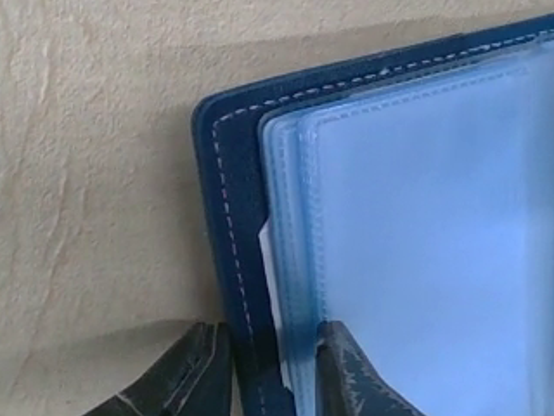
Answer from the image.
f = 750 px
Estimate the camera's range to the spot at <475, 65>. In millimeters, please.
144
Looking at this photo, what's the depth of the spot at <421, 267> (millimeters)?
154
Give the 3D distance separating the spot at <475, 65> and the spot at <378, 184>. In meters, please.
0.030
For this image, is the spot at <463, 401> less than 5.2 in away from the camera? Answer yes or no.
no
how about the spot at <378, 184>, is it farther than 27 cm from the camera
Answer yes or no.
no
